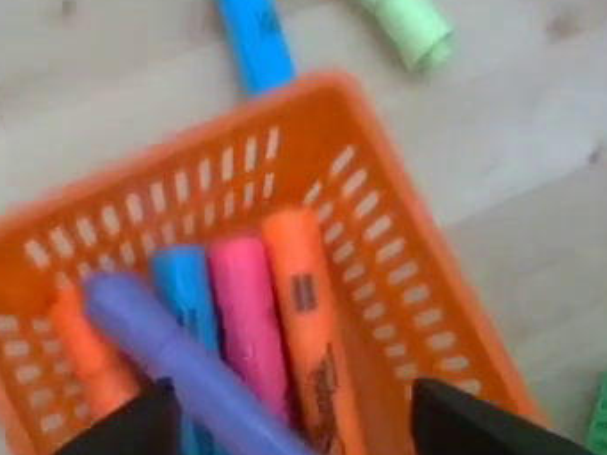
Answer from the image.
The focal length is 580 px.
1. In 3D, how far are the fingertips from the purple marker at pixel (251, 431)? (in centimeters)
approx. 4.4 cm
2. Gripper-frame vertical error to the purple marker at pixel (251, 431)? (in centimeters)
2.9 cm down
